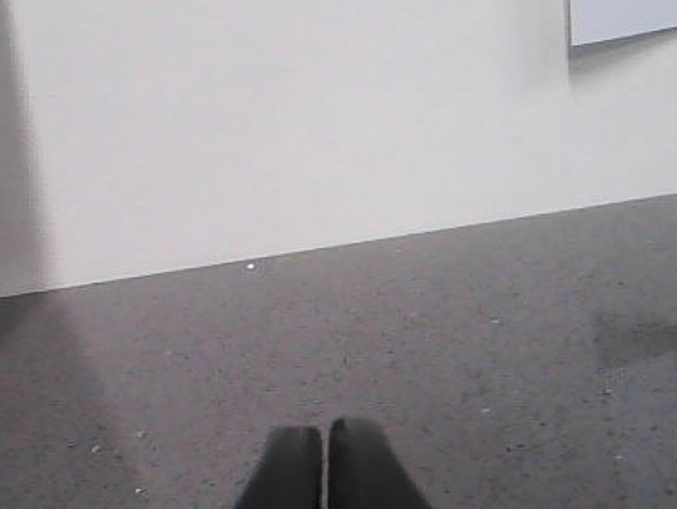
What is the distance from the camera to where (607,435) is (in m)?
0.360

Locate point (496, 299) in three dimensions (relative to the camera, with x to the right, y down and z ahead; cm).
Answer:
(9.0, 2.6, 51.3)

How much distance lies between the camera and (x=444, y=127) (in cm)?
64.0

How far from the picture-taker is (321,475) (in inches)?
4.04

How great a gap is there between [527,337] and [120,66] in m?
0.355

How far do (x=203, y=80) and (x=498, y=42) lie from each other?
20.8cm

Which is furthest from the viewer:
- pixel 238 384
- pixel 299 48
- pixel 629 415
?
pixel 299 48

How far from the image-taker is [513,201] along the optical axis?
0.655m

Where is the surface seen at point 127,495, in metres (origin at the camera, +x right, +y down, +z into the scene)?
(-0.089, 0.102, 0.376)

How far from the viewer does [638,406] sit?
0.377m

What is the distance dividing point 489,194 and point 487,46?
10.6 centimetres

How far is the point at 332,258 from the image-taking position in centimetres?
64.1

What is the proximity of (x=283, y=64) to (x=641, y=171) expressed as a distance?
266mm

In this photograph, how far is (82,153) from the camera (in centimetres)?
65.6

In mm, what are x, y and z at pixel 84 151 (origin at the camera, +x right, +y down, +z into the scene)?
(-188, -76, 656)

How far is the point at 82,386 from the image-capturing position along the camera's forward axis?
495 mm

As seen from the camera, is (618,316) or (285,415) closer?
(285,415)

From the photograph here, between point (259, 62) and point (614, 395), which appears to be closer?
point (614, 395)

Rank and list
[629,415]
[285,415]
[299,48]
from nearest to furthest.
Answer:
[629,415] < [285,415] < [299,48]

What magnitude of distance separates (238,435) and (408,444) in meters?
0.081

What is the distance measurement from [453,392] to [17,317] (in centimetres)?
35.9

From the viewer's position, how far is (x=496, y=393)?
407 mm

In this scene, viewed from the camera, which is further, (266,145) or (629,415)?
(266,145)
